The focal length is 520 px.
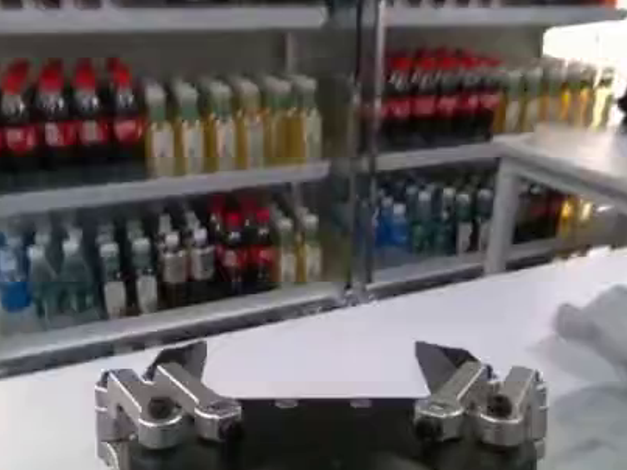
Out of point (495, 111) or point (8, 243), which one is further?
point (495, 111)

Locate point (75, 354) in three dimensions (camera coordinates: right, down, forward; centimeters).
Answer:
(-54.5, 27.2, 114.4)

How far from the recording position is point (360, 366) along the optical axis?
439 millimetres

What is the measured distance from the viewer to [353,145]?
120.6cm

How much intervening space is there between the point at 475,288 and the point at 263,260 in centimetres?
81.2

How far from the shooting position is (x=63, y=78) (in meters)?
1.124

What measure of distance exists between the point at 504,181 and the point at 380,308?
0.916 meters

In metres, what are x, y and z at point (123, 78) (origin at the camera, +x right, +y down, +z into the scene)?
(-0.418, -0.344, 1.097)

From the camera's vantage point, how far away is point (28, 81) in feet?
3.577

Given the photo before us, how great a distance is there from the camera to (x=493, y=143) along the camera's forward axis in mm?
1273

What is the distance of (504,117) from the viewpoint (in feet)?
4.896

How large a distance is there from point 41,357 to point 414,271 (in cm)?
98.3

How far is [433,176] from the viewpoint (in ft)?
5.374

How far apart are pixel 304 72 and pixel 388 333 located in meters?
1.209

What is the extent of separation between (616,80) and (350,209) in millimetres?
1005

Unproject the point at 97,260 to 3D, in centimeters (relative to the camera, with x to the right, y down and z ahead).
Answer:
(-52.0, 6.2, 120.2)

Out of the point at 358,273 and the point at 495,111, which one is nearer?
the point at 358,273

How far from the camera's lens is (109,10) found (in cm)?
102.0

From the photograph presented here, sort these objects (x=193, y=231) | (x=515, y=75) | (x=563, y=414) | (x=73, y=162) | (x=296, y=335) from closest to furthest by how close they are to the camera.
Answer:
1. (x=563, y=414)
2. (x=296, y=335)
3. (x=73, y=162)
4. (x=193, y=231)
5. (x=515, y=75)

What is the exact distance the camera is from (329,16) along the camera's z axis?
3.897ft

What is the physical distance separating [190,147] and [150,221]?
0.929 feet

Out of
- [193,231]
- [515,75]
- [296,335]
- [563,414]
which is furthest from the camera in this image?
[515,75]

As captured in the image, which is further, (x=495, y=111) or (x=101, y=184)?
(x=495, y=111)
